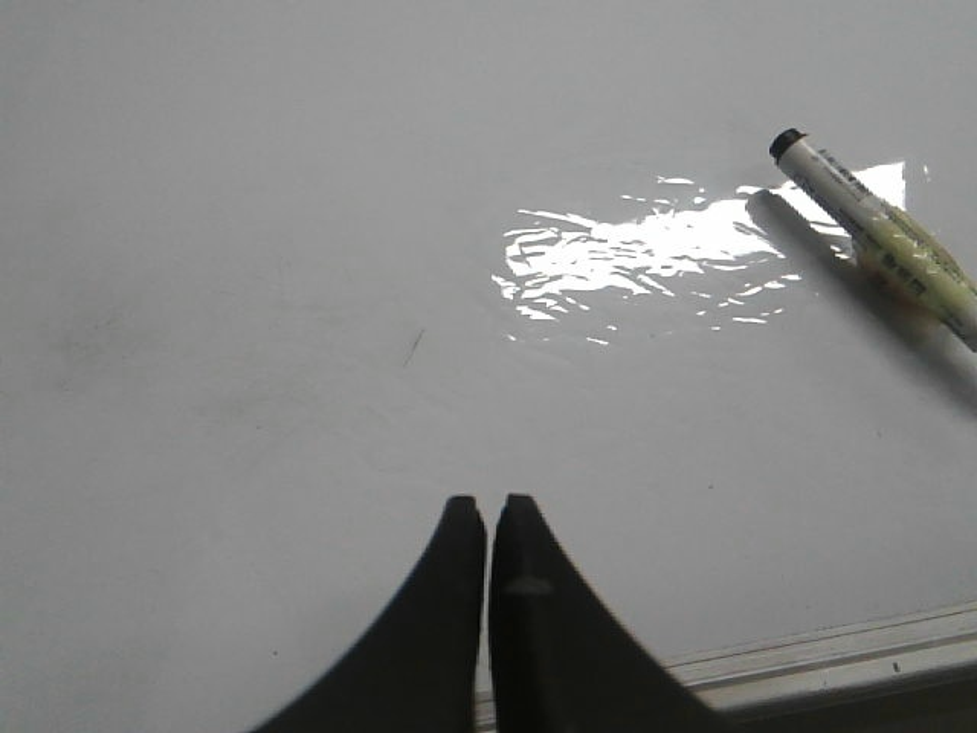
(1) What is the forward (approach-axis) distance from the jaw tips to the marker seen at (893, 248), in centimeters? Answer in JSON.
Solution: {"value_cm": 16.5}
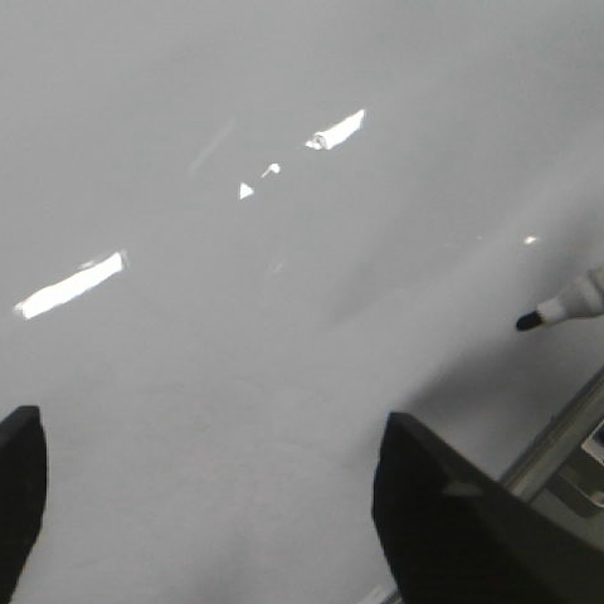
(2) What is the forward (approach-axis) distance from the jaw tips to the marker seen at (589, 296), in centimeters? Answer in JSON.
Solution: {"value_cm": 8.5}
